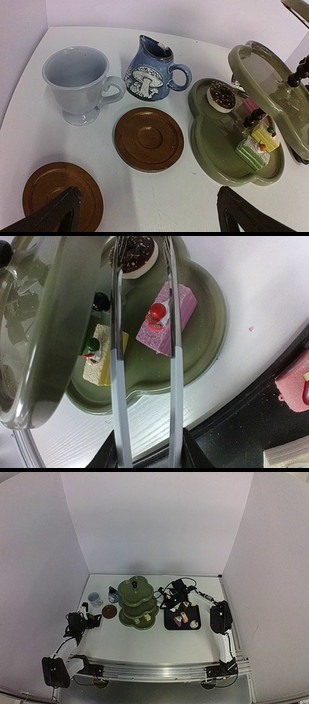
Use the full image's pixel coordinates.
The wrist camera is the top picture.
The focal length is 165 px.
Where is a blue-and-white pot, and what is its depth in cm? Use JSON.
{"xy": [152, 70], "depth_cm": 26.4}
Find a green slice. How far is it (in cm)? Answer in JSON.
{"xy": [253, 151], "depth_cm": 24.9}
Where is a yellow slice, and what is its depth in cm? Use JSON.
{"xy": [266, 138], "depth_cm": 28.9}
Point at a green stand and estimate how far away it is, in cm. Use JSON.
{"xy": [212, 150], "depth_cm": 26.9}
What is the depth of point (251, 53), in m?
0.242
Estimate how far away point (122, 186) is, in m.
0.207
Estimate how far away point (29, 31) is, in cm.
28.5
